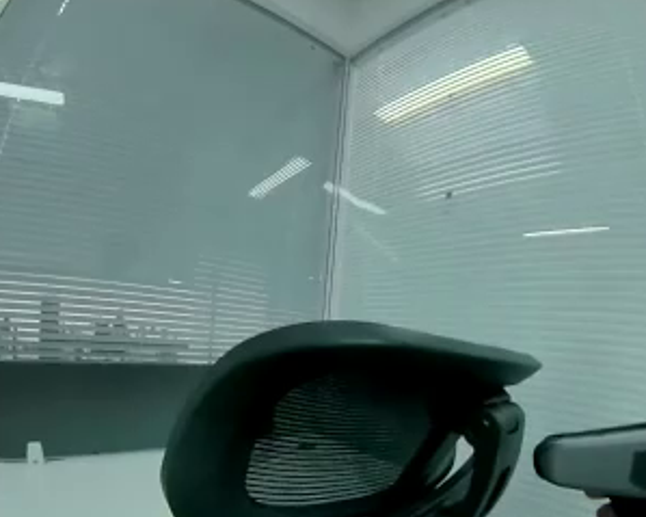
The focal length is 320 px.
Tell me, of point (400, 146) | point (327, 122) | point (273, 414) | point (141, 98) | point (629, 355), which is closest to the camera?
point (273, 414)

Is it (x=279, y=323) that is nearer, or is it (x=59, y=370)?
(x=59, y=370)

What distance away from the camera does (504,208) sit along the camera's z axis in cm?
80.1

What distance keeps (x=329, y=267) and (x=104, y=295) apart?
76.4 cm

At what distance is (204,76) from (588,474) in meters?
1.308

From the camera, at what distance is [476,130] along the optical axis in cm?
92.8

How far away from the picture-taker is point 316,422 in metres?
0.176

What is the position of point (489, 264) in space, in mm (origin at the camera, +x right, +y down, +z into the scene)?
(420, 0, 789)

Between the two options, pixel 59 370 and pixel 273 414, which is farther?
pixel 59 370

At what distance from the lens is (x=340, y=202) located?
1.319m

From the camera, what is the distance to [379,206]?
1149mm

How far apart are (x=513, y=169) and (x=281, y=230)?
29.04 inches

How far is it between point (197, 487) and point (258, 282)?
932 millimetres

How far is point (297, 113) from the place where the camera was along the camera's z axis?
1302 millimetres

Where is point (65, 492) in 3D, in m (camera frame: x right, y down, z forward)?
(-0.543, 0.428, 0.448)

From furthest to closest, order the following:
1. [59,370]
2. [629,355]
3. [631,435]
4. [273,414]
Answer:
[59,370]
[629,355]
[273,414]
[631,435]

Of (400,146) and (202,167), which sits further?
(400,146)

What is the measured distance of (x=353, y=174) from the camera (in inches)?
51.10

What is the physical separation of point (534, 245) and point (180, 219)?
3.086ft

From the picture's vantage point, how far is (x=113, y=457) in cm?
64.9

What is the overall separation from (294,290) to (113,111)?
79.6cm

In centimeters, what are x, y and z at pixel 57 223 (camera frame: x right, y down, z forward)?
(-66.6, -12.9, 73.2)

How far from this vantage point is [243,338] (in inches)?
39.05
